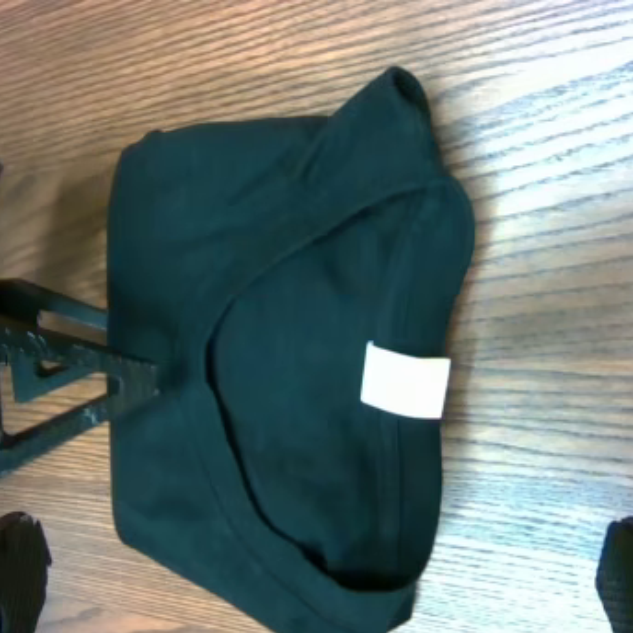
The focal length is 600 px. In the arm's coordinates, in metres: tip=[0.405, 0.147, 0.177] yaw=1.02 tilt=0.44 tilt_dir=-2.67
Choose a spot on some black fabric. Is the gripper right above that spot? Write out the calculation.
Black fabric: pixel (293, 223)
Going straight down, the gripper lands at: (482, 331)
Gap right in the image ~ -0.083 m
Gap up in the image ~ 0.045 m
Image right, in the arm's axes = (cos(yaw), sin(yaw)) = (cos(1.02), sin(1.02)) = (0.523, 0.852)
Image up, in the arm's axes = (-sin(yaw), cos(yaw)) = (-0.852, 0.523)
Move = gap right * image right + gap up * image up = -0.083 * (0.523, 0.852) + 0.045 * (-0.852, 0.523) = (-0.082, -0.047) m
New position = tip + move = (0.405, 0.147) + (-0.082, -0.047) = (0.323, 0.100) m
Distance to move = sqrt((-0.082)**2 + (-0.047)**2) = 0.095 m
Lined up (within 0.02 m)? 0.095 >= 0.02, so no
